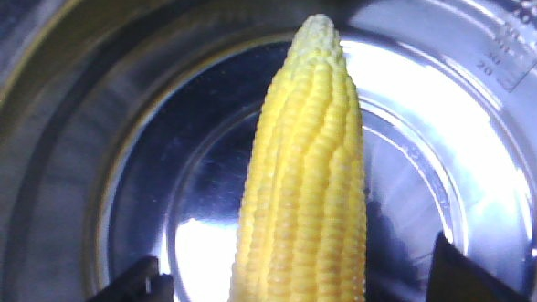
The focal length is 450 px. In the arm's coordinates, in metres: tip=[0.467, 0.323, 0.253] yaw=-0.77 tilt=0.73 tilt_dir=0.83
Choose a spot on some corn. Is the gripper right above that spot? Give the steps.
Corn: at (301, 237)
Where the gripper would land: (303, 295)
Gap right in the picture ~ 0.000 m
Gap up in the picture ~ 0.019 m
Picture right, in the arm's axes = (cos(yaw), sin(yaw)) = (cos(-0.77), sin(-0.77)) = (0.718, -0.696)
Picture up, in the arm's axes = (-sin(yaw), cos(yaw)) = (0.696, 0.718)
Move = gap right * picture right + gap up * picture up = 0.000 * (0.718, -0.696) + 0.019 * (0.696, 0.718) = (0.013, 0.014) m
New position = tip + move = (0.467, 0.323) + (0.013, 0.014) = (0.480, 0.337) m
Length of the move = sqrt(0.013**2 + 0.014**2) = 0.019 m
Lined up (within 0.02 m)? 0.019 < 0.02, so yes
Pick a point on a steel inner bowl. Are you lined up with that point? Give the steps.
Steel inner bowl: at (92, 137)
Where the gripper would land: (303, 295)
Gap right in the picture ~ -0.085 m
Gap up in the picture ~ 0.064 m
Picture right, in the arm's axes = (cos(yaw), sin(yaw)) = (cos(-0.77), sin(-0.77)) = (0.718, -0.696)
Picture up, in the arm's axes = (-sin(yaw), cos(yaw)) = (0.696, 0.718)
Move = gap right * picture right + gap up * picture up = -0.085 * (0.718, -0.696) + 0.064 * (0.696, 0.718) = (-0.016, 0.105) m
New position = tip + move = (0.467, 0.323) + (-0.016, 0.105) = (0.451, 0.428) m
Length of the move = sqrt((-0.016)**2 + 0.105**2) = 0.106 m
Lined up (within 0.02 m)? 0.106 >= 0.02, so no
